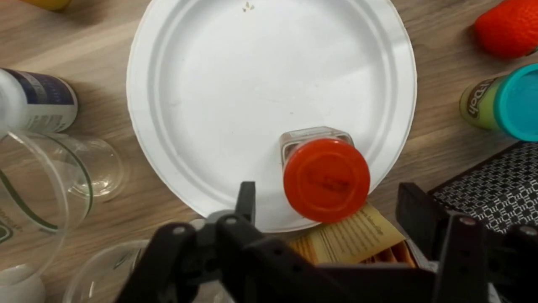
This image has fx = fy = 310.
Ranking the white plate and the red cap by distance from the camera, which comes out farther? Reply in plain English. -> Comparing the white plate with the red cap, the object at greater depth is the white plate.
Grasp planning: width of the red cap? Reply in plain English. -> The physical width of the red cap comes out to 43 millimetres.
Next, the distance between the red cap located at x=326, y=181 and the white plate located at x=269, y=72. Reply in plain English. -> In the real scene, the red cap and the white plate are separated by 130 millimetres, point to point.
